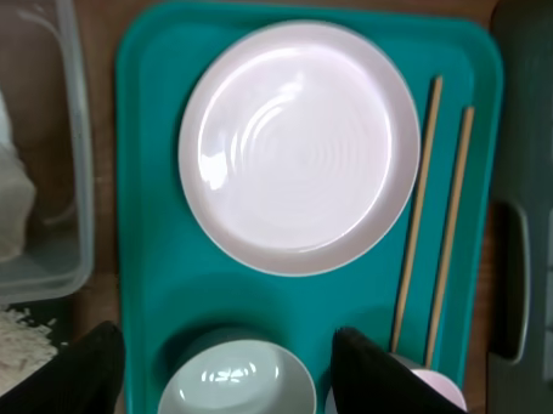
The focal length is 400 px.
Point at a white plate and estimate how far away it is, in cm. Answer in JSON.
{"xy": [299, 132], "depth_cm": 30.8}
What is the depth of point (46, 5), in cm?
26.2
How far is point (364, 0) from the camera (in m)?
0.304
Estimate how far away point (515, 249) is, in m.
0.342
